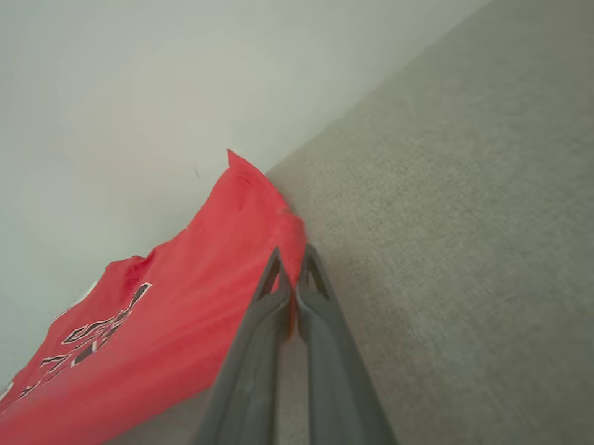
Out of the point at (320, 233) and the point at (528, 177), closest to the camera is the point at (528, 177).
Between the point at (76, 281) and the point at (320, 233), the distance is 52.8 cm.
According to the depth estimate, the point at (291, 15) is 37.6 cm from the camera.
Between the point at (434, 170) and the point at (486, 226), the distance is 5.5 cm.
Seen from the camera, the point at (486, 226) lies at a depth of 14.2 cm.
